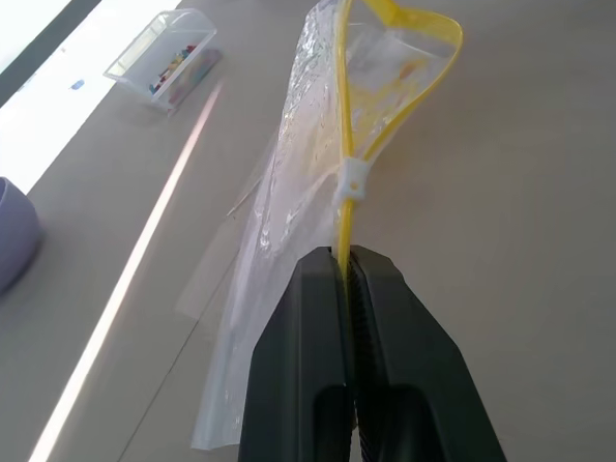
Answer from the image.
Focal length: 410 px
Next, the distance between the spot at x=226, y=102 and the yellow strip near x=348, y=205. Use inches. About 12.1 inches
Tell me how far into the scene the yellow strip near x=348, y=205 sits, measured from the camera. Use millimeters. About 94 millimeters
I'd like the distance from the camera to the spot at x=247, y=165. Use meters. About 0.297 meters
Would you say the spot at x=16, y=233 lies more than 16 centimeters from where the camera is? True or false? True
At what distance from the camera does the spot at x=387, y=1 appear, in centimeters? About 16.1 centimeters
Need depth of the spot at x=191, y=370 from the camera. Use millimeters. About 221 millimeters
